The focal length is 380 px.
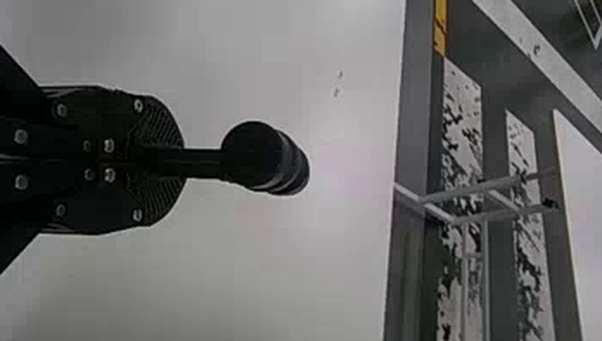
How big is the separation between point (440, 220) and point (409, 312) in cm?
51.9

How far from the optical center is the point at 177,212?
0.40 metres

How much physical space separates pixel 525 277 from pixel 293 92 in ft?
7.62

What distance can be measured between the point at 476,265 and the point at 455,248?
0.19 m

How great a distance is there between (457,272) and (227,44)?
1.79m

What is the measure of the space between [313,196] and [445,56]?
2207mm

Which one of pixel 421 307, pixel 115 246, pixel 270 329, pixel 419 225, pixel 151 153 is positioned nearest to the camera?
pixel 151 153

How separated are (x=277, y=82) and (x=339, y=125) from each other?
11.8 cm

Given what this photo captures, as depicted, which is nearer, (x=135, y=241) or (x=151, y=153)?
(x=151, y=153)

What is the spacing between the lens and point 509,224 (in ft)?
7.57

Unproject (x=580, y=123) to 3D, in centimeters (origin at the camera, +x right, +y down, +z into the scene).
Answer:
(273.0, -45.9, 362.5)

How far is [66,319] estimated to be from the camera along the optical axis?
31.8 cm

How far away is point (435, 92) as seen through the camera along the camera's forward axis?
2.18 m

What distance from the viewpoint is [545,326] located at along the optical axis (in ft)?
7.42

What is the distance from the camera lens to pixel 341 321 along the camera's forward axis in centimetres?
48.2

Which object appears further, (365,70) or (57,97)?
(365,70)

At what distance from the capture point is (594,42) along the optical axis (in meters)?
4.83

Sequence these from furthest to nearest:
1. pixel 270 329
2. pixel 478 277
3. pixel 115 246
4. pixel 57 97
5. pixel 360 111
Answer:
1. pixel 478 277
2. pixel 360 111
3. pixel 270 329
4. pixel 115 246
5. pixel 57 97

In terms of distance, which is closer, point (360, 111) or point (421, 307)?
point (360, 111)

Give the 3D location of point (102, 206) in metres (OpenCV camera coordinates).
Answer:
(-0.084, 0.015, 0.159)

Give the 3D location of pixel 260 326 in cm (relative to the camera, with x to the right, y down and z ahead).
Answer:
(-4.5, 17.1, 41.7)

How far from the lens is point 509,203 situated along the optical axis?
1.55 m

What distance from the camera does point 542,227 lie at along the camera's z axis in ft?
8.45
